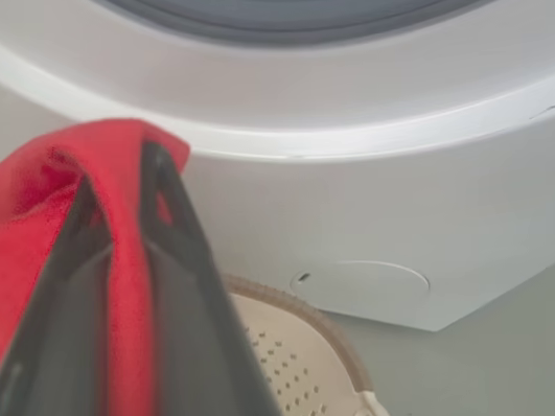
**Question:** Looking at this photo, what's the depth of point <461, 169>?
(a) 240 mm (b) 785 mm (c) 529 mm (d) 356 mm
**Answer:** d

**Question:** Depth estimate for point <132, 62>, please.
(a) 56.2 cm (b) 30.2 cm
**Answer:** b

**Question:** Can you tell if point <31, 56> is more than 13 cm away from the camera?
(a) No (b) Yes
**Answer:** b

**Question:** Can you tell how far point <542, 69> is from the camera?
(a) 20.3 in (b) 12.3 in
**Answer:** b

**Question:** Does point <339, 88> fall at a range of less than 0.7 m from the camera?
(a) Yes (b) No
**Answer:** a

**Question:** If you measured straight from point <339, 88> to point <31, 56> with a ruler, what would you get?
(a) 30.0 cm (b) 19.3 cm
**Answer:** b

